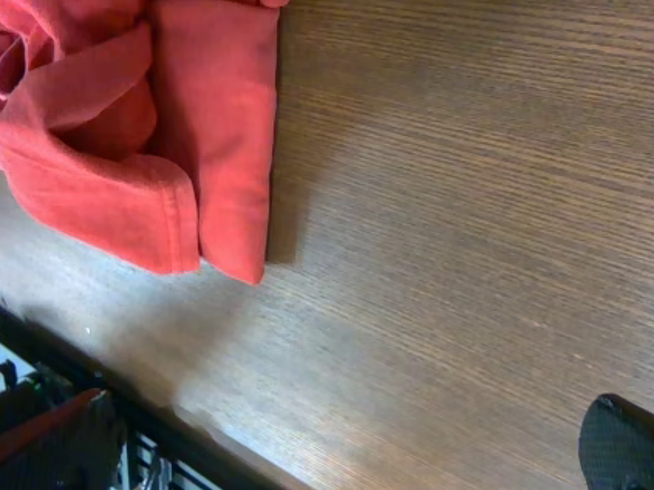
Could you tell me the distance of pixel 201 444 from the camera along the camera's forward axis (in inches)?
14.79

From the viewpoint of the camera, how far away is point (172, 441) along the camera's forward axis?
0.379 m

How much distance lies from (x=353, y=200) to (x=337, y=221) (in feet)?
0.050

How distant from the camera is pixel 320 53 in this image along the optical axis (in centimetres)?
22.8

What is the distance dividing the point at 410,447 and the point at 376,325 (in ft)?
0.230

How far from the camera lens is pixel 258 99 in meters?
0.235

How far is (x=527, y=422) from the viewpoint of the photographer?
0.223 meters

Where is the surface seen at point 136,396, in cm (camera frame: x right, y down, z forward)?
(-15.1, 12.1, 40.9)

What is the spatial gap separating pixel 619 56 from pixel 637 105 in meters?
0.018

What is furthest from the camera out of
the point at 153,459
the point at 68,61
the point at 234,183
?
the point at 153,459

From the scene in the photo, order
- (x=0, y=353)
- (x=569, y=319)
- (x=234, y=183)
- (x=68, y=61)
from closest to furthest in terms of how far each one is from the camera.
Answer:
(x=569, y=319)
(x=68, y=61)
(x=234, y=183)
(x=0, y=353)

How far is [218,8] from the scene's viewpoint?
8.48 inches

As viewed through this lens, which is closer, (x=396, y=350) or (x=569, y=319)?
(x=569, y=319)

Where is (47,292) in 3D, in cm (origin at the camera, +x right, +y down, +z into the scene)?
(-24.1, 4.1, 44.2)

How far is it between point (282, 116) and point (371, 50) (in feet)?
0.192

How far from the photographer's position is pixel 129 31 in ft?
0.764

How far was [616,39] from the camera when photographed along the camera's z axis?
0.536 ft

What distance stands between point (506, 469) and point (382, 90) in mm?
186

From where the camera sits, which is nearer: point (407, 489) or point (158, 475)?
point (407, 489)

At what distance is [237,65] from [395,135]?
0.078 meters

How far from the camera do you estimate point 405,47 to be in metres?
0.205

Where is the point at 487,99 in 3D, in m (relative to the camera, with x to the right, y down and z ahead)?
(0.063, -0.057, 0.193)

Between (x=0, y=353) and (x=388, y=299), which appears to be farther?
(x=0, y=353)
